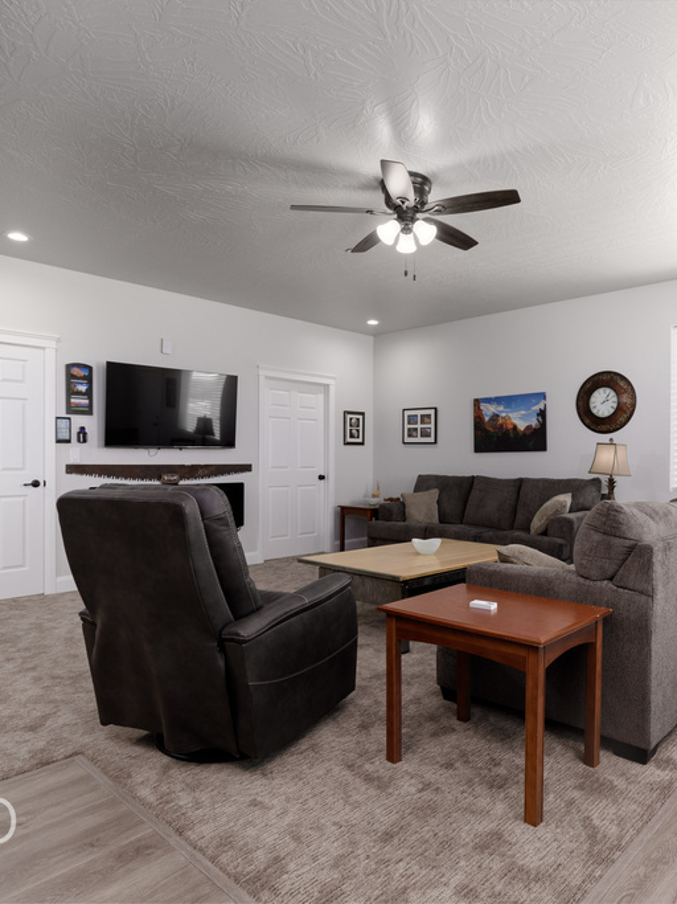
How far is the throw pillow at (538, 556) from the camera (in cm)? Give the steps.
Edges: (497, 556), (572, 565)
Actual size ≈ 33.6 cm
Size in pixels = √((572 − 497)² + (565 − 556)²) = 76 px
Focal length ≈ 600 px
Distance = focal length × actual size / size in pixels = 600 × 33.6 / 76 = 265.3 cm
